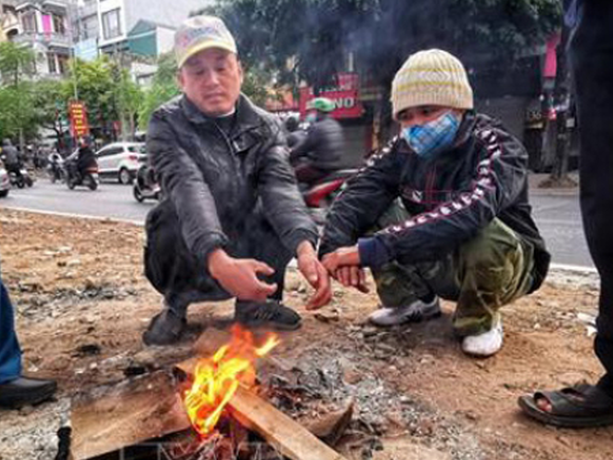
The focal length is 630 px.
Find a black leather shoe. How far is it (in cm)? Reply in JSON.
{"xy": [7, 393], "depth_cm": 139.3}
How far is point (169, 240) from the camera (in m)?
1.797
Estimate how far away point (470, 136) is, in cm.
162.2
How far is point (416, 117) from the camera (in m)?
1.619
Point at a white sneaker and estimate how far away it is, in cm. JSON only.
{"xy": [406, 313], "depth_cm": 190.4}
